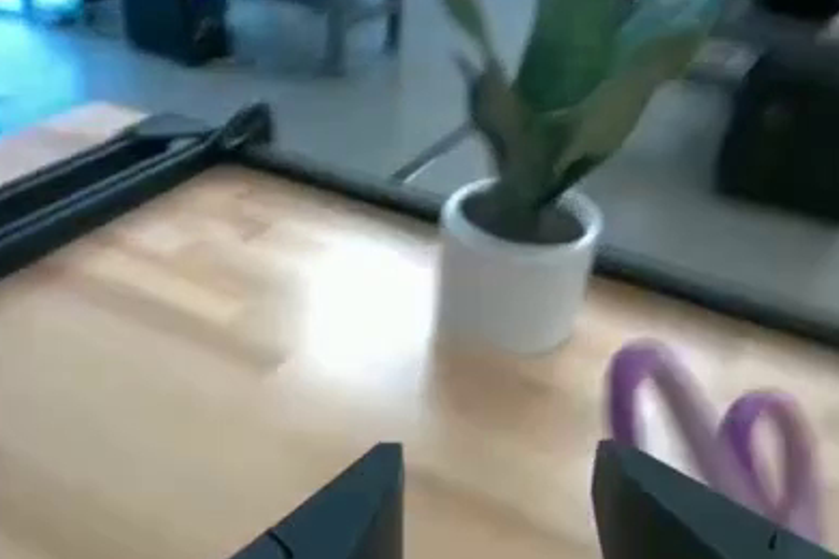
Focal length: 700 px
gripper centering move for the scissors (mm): right by 176, then down by 141
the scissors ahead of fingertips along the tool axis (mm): 226
